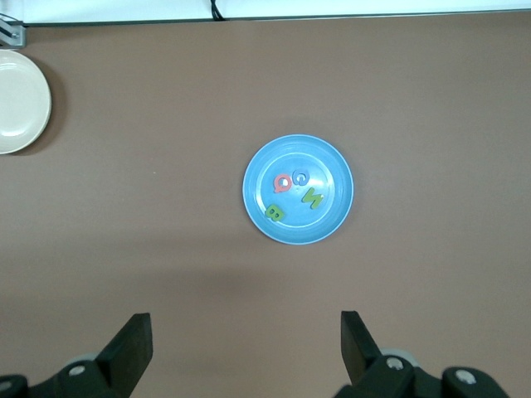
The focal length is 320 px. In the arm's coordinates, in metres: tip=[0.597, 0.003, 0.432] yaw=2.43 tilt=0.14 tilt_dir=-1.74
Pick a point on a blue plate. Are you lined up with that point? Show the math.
Blue plate: pixel (297, 180)
Going straight down, the gripper lands at: (277, 235)
Gap right in the image ≈ 0.039 m
Gap up in the image ≈ 0.099 m
Image right, in the arm's axes = (cos(yaw), sin(yaw)) = (cos(2.43), sin(2.43)) = (-0.757, 0.653)
Image up, in the arm's axes = (-sin(yaw), cos(yaw)) = (-0.653, -0.757)
Move = gap right × image right + gap up × image up = 0.039 × (-0.757, 0.653) + 0.099 × (-0.653, -0.757) = (-0.094, -0.049) m
New position = tip + move = (0.597, 0.003) + (-0.094, -0.049) = (0.503, -0.046) m
Length of the move = √((-0.094)² + (-0.049)²) = 0.106 m
Lined up (within 0.02 m)? 0.106 ≥ 0.02, so no
